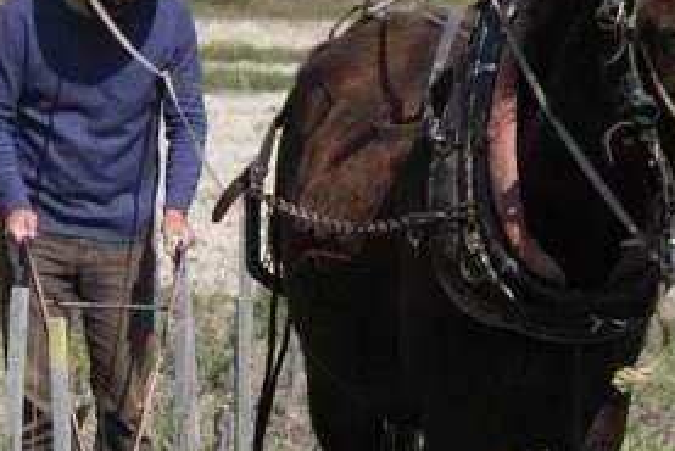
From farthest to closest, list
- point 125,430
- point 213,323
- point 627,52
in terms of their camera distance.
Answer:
point 213,323 → point 125,430 → point 627,52

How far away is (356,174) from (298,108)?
785mm

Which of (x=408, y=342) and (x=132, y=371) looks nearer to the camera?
(x=408, y=342)

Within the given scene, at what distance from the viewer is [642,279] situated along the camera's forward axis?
513cm

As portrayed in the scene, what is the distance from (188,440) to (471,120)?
217 cm

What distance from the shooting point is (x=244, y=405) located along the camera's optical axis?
6783 millimetres

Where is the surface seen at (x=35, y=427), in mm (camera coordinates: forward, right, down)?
(6647, -812, 544)

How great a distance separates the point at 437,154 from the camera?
17.4 feet

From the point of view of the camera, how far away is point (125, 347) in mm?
6760

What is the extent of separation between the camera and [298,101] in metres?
6.81

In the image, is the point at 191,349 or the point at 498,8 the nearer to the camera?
the point at 498,8

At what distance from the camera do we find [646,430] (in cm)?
859

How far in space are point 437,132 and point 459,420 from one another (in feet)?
2.06

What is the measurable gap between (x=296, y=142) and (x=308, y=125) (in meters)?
0.09

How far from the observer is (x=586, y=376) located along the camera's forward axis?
17.4ft

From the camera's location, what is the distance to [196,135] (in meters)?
6.75

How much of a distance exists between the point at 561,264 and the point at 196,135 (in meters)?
1.82

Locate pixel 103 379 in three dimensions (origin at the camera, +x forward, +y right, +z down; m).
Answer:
(6.78, -0.64, 0.42)

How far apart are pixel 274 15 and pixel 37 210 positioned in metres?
23.2

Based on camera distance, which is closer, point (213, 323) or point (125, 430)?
point (125, 430)

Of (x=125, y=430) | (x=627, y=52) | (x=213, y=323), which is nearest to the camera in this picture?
(x=627, y=52)

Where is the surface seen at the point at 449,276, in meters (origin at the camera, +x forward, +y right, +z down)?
(5.18, 0.24, 0.11)

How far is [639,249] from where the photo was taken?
4930 millimetres
